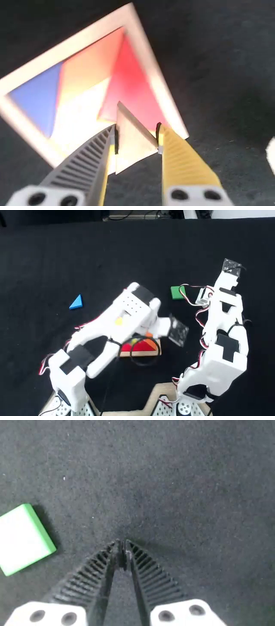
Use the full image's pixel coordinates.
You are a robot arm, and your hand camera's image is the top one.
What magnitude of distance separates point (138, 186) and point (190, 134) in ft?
0.274

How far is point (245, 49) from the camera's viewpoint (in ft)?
0.494

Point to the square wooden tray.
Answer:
(149, 64)

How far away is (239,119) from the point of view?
0.594 ft

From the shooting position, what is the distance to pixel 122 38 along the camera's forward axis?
0.459ft

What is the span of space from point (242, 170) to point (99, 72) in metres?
0.185

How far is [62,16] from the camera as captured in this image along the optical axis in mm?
133

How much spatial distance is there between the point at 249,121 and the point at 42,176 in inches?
8.23

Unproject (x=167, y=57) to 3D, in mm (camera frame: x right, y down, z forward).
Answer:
(27, -33, 150)

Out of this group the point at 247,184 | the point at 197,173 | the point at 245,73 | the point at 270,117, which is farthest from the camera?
the point at 247,184

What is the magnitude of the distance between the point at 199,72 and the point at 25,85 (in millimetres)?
137

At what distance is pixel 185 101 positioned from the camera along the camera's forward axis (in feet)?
0.554

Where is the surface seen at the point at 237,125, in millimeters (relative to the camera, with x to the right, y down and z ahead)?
(98, 24, 184)

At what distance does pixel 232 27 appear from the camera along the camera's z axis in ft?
0.469

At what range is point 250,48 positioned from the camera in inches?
5.92

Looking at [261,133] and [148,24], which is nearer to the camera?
[148,24]

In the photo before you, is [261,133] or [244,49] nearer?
[244,49]

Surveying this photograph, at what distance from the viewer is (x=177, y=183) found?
0.079 metres
